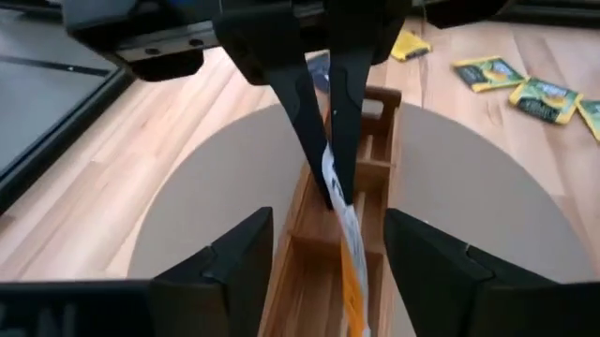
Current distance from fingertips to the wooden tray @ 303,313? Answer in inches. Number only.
5.3
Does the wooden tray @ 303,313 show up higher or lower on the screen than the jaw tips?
lower
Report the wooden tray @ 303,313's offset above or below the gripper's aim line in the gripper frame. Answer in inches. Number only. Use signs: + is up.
-4.5
